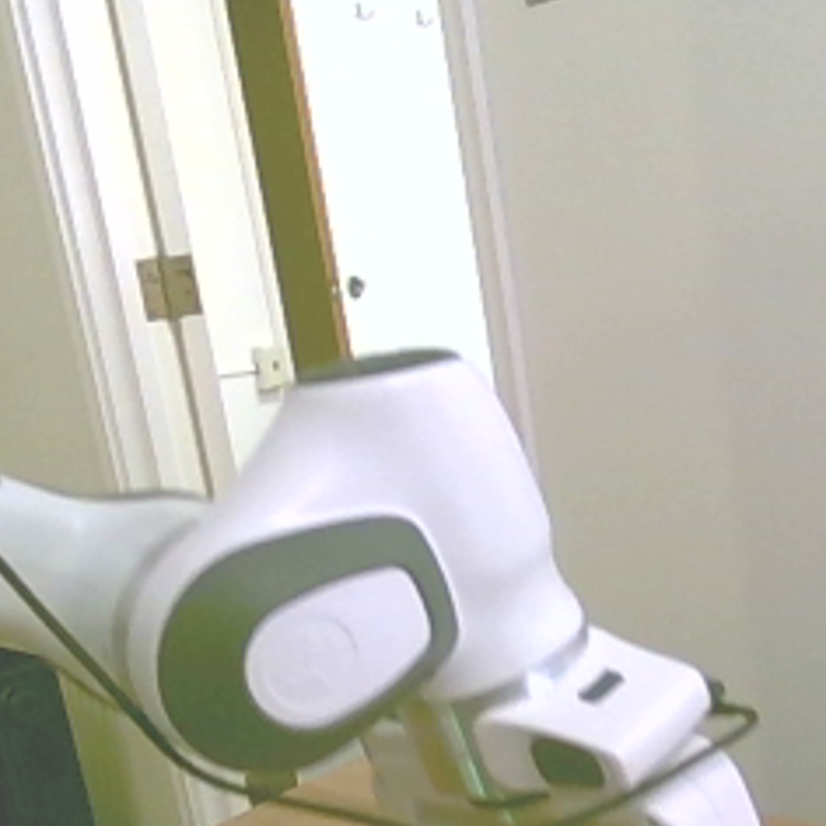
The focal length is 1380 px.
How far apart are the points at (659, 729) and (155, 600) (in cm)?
19.1
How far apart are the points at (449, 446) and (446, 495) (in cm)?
1.8
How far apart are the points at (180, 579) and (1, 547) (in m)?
0.104
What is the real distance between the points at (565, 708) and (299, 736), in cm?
11.1
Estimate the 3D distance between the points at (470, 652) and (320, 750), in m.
0.074
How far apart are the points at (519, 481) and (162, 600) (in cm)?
14.2
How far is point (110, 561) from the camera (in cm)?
53.3
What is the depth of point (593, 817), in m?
0.567
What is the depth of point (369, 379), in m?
0.502
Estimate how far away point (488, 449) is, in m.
0.522
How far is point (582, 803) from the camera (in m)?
0.545
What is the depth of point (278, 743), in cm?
47.5
